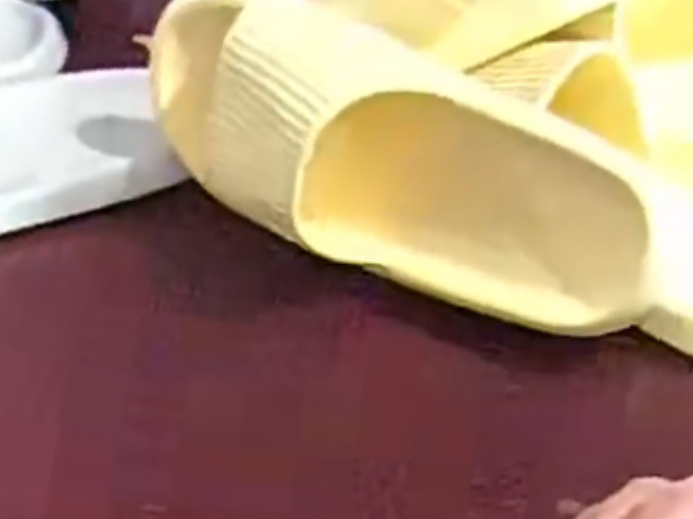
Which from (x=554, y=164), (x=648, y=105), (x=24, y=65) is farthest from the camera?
(x=24, y=65)

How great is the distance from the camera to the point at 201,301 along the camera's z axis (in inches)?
22.98

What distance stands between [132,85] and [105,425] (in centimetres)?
17.6

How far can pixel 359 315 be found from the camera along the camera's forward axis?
576 mm

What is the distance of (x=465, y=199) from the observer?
0.520 m

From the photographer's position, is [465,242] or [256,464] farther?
[256,464]

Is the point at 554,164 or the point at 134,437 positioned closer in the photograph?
the point at 554,164

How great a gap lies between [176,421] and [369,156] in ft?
0.549

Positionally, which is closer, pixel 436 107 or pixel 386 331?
pixel 436 107

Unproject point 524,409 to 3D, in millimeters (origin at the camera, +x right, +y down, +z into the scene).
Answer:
(86, 73, 561)

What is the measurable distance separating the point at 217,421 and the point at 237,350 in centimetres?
3.7

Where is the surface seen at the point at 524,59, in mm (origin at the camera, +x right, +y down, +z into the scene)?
(83, -93, 549)

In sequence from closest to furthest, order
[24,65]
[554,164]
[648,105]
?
[554,164]
[648,105]
[24,65]

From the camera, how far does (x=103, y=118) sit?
61.0 centimetres

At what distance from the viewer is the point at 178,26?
55.7 cm

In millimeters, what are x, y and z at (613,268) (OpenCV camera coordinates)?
(111, 4, 484)

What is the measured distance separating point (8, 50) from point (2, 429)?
0.763 feet

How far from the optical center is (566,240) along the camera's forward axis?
1.637 ft

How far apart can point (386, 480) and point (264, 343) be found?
0.092 meters

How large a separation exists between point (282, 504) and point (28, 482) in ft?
0.408

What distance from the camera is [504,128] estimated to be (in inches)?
19.71

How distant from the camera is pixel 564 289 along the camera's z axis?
0.501 meters

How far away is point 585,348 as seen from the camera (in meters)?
0.547
